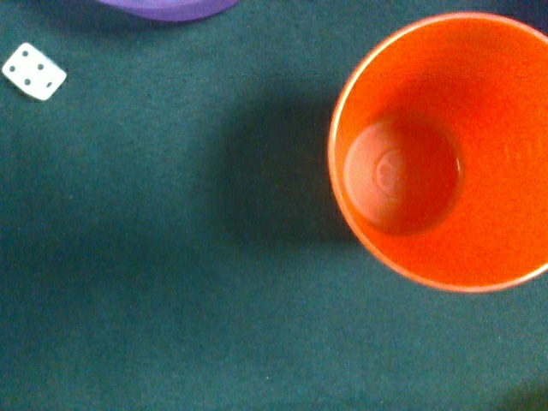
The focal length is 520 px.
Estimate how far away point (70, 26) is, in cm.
23.1
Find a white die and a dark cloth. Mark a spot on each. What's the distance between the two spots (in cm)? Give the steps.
White die: at (34, 72), depth ≈ 21.6 cm
Dark cloth: at (171, 283), depth ≈ 23.0 cm
Offset across the image ≈ 10.4 cm
Depth offset = 23.0 - 21.6 = 1.4 cm
Distance = sqrt(offset across the image^2 + depth offset^2) = sqrt(10.4^2 + 1.4^2) = 10.5 cm
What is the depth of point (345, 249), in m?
0.228
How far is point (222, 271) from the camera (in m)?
0.229
